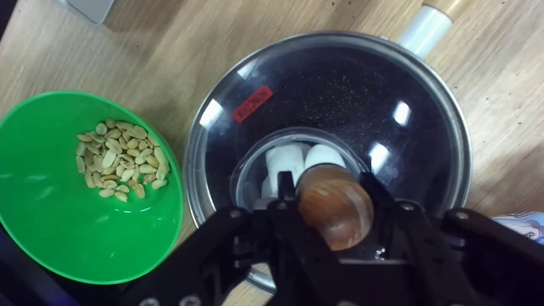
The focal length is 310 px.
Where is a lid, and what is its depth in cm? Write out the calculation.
Position in the image: (337, 83)
Edge pixels: (190, 132), (463, 120)
Size in pixels = sqrt((463 - 190)**2 + (132 - 120)**2) = 273 px
Physical size ~ 15.5 cm
Depth = focal length * physical size / size in pixels = 310 * 15.5 / 273 = 17.6 cm
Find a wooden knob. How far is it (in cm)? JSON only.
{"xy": [335, 204], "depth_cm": 13.2}
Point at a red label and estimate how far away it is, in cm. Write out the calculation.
Position in the image: (263, 94)
Edge pixels: (235, 118), (269, 89)
Size in pixels = sqrt((269 - 235)**2 + (118 - 89)**2) = 45 px
Physical size ~ 2.8 cm
Depth = focal length * physical size / size in pixels = 310 * 2.8 / 45 = 19.3 cm
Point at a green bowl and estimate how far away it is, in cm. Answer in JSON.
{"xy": [97, 238], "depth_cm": 27.5}
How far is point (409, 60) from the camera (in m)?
0.17
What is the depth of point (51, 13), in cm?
26.7
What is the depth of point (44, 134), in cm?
25.4
